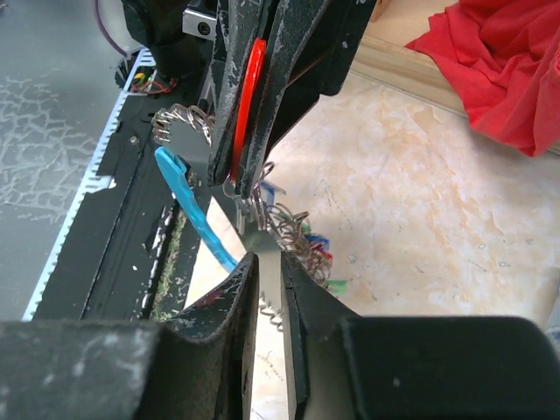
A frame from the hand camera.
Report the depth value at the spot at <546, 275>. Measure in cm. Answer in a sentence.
It's roughly 32.4cm from the lens.
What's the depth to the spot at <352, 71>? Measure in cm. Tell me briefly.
About 45.8cm from the camera.
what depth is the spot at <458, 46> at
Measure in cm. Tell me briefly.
Looks like 40.2cm.
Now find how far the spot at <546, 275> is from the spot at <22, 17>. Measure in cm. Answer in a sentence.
I'd say 83.4cm.
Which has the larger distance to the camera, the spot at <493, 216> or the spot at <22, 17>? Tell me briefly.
Probably the spot at <22, 17>.
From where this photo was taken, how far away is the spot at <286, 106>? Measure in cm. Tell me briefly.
Around 14.6cm.
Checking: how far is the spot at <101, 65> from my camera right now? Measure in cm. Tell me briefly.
Roughly 51.0cm.
